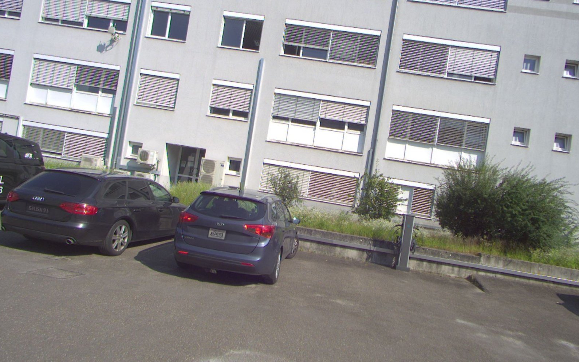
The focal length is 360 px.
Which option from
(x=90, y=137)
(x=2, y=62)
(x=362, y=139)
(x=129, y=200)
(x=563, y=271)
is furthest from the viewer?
(x=2, y=62)

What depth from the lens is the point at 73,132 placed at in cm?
1693

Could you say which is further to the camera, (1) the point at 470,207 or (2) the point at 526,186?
(1) the point at 470,207

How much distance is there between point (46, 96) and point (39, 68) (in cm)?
130

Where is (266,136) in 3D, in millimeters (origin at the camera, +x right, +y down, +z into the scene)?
(-1019, -1913, 16105)

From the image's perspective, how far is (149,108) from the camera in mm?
16626

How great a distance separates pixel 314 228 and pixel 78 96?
44.7 ft

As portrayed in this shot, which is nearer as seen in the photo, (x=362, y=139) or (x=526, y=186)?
(x=526, y=186)

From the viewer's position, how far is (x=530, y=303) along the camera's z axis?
7.61 meters

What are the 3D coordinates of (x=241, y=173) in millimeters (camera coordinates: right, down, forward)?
(-2135, -329, 16134)

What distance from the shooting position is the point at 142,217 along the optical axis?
281 inches

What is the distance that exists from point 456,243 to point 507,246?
5.59 feet

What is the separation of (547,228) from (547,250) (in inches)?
23.9

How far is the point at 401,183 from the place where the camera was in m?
15.5

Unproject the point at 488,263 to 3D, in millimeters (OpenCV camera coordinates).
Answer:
(5533, 2207, 9822)

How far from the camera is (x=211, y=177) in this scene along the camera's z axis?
1572 cm

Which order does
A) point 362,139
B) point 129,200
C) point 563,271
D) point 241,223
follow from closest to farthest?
point 241,223, point 129,200, point 563,271, point 362,139

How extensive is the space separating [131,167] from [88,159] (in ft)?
6.12

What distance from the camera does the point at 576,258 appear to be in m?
10.4

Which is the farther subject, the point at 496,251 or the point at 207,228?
the point at 496,251

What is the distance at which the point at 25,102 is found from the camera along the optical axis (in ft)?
56.4

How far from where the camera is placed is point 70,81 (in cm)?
1712

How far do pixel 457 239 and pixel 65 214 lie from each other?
9.67 m
